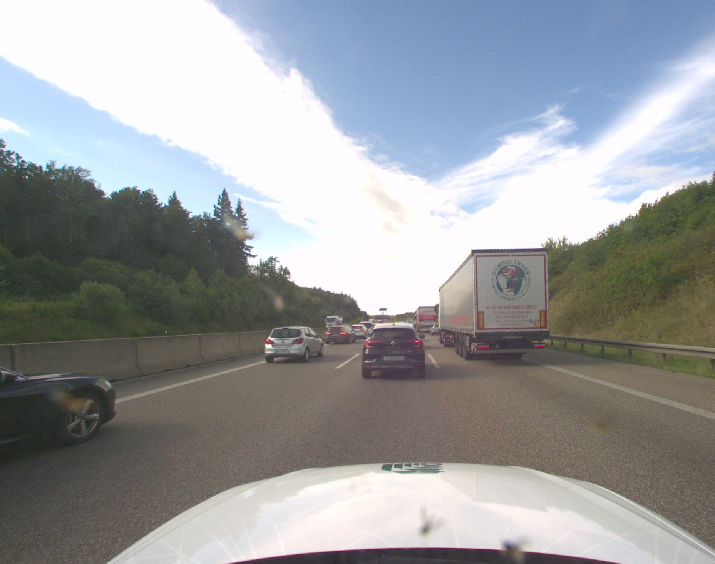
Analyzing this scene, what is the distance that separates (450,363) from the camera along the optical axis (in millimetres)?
13462

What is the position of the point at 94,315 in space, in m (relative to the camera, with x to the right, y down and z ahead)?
(-25.06, 3.39, 39.69)

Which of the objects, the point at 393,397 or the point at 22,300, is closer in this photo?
the point at 393,397

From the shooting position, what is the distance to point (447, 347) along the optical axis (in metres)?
22.4

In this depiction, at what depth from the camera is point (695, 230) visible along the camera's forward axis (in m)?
27.9

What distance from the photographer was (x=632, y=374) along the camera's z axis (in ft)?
30.4

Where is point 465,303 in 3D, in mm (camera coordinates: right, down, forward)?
(3697, 717, 12355)

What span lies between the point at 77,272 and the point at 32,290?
9309 millimetres

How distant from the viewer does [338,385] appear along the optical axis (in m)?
9.20

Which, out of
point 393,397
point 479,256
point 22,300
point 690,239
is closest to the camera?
point 393,397

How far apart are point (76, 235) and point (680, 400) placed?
3227 inches

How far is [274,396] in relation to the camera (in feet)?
26.8

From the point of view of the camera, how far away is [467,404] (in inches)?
257

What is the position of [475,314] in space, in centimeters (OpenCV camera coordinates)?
(398, 107, 1212)

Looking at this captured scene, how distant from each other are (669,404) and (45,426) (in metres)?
9.33

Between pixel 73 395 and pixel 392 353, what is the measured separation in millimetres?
6380

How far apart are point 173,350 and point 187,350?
2.68ft

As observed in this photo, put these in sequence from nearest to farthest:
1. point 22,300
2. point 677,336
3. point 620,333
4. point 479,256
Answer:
point 479,256
point 677,336
point 620,333
point 22,300

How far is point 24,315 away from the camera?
35068 mm

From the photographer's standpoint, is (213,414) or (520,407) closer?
(520,407)

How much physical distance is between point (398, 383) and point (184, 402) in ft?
15.5

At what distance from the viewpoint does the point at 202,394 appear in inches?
349

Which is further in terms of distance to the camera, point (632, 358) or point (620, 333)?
point (620, 333)
